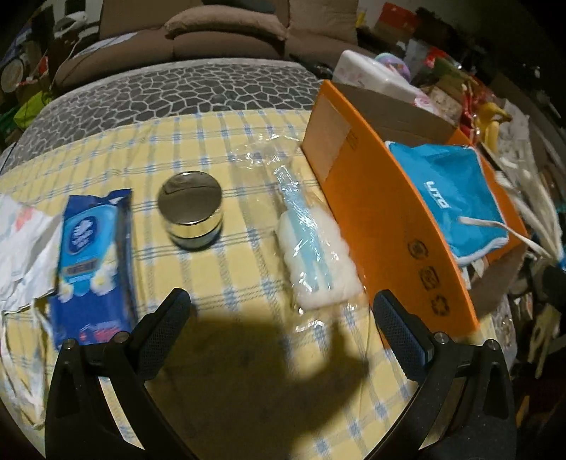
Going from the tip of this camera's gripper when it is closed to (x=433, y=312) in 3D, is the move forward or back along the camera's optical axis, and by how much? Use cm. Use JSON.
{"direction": "back", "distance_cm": 2.9}

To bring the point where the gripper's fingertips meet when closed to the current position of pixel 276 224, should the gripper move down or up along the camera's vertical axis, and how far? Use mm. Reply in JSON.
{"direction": "up", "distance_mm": 38}

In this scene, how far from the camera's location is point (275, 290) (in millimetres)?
158

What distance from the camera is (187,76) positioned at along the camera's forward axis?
0.310 meters

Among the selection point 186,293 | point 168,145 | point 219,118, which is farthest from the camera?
point 219,118

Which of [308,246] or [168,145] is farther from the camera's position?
[168,145]

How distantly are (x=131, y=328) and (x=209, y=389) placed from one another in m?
0.064

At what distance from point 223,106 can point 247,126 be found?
65 millimetres

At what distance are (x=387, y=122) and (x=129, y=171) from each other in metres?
0.316

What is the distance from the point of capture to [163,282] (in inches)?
5.51

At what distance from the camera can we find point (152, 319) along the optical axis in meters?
0.073

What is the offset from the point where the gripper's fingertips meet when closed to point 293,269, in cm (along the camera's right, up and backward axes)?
(0.9, 0.8, -1.6)

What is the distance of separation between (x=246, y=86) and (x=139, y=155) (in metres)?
0.229

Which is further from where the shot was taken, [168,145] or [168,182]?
[168,145]

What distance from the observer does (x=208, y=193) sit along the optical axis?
0.462 ft

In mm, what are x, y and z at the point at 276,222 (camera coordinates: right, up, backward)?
(-5, 6, -189)

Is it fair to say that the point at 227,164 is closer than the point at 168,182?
No

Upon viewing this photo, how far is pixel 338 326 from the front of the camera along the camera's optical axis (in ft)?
0.500

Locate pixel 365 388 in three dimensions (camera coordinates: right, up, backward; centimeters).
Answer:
(6.5, -12.4, -12.8)

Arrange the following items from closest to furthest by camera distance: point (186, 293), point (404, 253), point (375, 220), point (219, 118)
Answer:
point (186, 293)
point (404, 253)
point (375, 220)
point (219, 118)

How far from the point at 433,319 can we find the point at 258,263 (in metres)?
0.132

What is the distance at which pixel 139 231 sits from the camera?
154 mm

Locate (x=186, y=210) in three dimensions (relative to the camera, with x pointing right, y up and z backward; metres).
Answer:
(-0.061, 0.012, -0.131)

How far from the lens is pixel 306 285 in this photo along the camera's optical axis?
140mm

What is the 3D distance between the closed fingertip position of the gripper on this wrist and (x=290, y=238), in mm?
37

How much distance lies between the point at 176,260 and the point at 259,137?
0.560 feet

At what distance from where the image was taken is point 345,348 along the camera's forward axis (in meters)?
0.144
